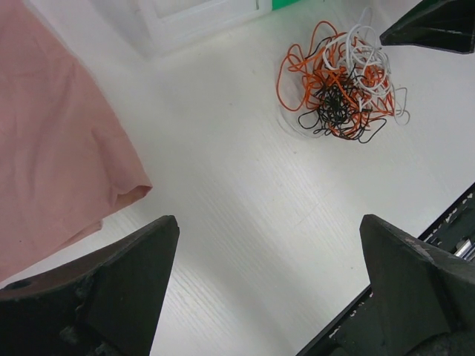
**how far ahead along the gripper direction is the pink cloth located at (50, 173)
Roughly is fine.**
9 centimeters ahead.

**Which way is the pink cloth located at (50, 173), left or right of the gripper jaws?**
Looks like left.

